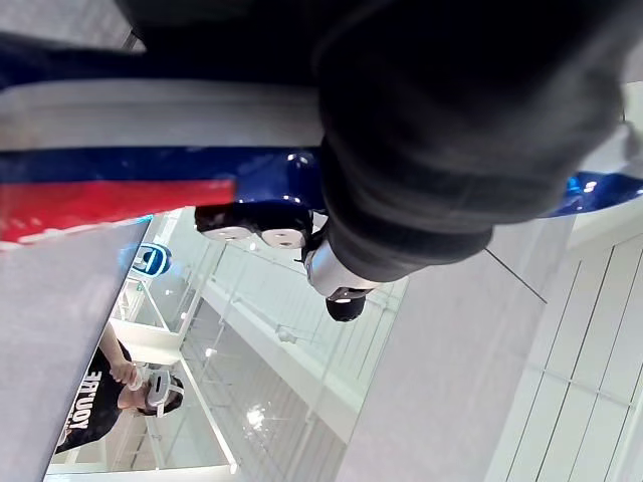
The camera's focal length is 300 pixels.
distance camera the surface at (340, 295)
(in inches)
The camera is 4.8 inches from the surface at (340, 295).

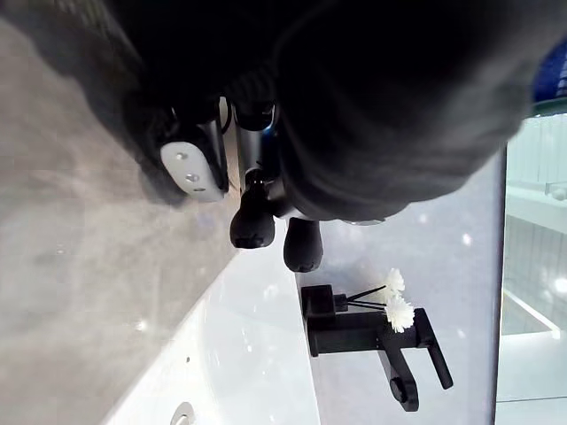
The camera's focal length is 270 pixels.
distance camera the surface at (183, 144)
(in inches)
The camera is 3.6 inches from the surface at (183, 144).

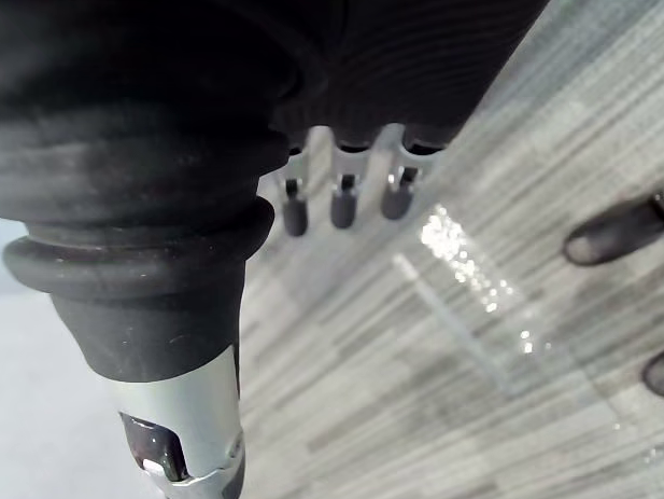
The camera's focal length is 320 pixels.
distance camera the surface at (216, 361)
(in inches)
The camera is 2.7 inches from the surface at (216, 361).

